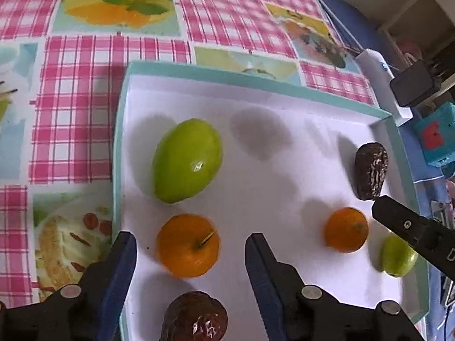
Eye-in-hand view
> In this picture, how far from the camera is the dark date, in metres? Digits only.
0.126
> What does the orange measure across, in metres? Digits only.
0.035
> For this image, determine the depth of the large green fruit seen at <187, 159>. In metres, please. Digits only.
0.154
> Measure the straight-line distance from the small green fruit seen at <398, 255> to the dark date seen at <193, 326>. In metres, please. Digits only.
0.196
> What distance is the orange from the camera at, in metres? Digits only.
0.141
